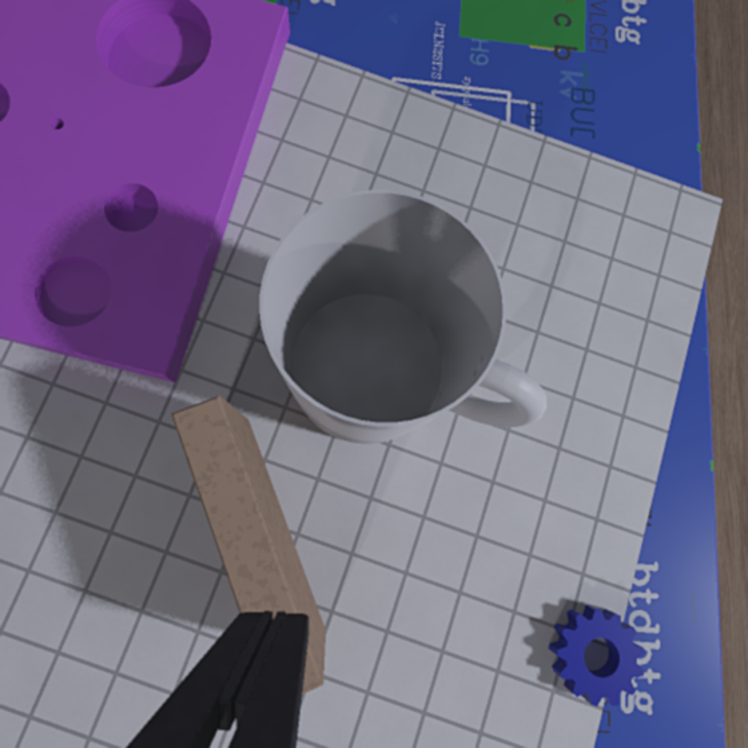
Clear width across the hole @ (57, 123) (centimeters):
0.6
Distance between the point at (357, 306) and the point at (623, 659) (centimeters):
18.5
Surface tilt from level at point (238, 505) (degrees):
0
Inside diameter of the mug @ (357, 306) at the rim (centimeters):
7.0
